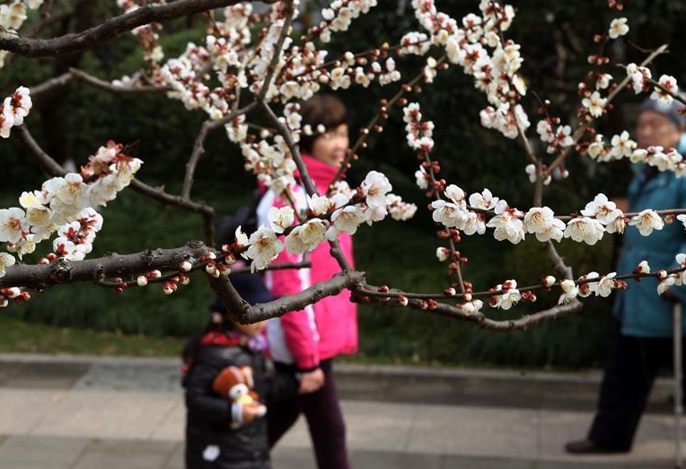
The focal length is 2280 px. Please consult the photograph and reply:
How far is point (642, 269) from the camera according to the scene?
16.7ft

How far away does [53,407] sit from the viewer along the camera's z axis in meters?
13.2

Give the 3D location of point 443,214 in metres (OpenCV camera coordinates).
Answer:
(0.20, -0.04, 4.50)

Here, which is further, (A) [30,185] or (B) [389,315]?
(A) [30,185]

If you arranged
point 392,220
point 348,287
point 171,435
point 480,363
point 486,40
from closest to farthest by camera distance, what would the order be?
point 348,287 → point 486,40 → point 171,435 → point 480,363 → point 392,220

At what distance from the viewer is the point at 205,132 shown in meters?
7.70

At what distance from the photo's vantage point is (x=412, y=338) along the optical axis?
51.7 ft

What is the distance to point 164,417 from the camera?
12880 mm

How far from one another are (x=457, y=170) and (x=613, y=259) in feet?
12.2

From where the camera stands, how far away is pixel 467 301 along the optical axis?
16.7ft

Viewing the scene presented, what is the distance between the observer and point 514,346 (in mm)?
14967

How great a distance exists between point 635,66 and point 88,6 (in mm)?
13808

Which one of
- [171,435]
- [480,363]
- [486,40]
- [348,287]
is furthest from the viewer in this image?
[480,363]

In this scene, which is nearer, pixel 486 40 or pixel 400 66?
pixel 486 40

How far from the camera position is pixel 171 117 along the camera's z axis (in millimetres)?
21893

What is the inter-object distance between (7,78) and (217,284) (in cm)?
1626

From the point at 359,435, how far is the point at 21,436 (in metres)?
1.81

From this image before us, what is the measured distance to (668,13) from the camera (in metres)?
15.1

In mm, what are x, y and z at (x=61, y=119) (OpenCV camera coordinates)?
(-2601, -1066, 21068)

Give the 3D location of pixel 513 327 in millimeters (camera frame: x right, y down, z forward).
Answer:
(410, 224, 5492)

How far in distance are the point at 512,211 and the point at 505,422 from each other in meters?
8.32

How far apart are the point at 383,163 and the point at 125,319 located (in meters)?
2.96

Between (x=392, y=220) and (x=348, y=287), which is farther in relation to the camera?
(x=392, y=220)
